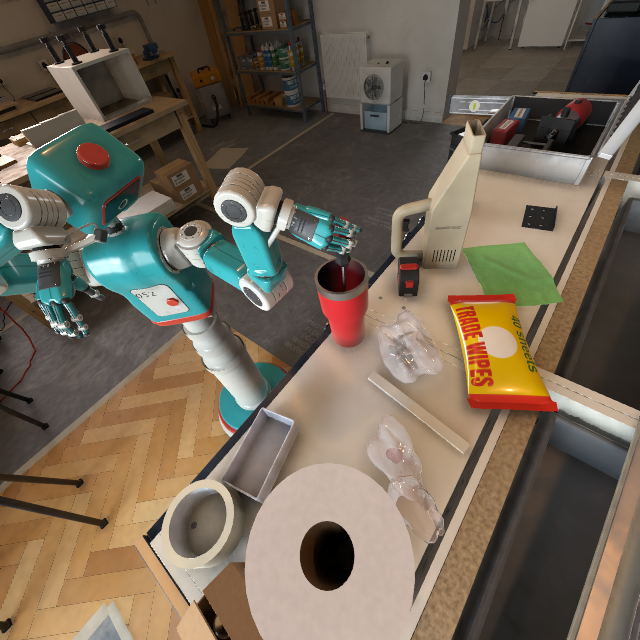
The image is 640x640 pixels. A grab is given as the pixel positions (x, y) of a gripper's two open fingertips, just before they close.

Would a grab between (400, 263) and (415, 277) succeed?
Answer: No

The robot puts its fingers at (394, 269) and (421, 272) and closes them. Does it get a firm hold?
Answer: Yes

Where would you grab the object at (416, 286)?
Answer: [[394, 277], [422, 275]]

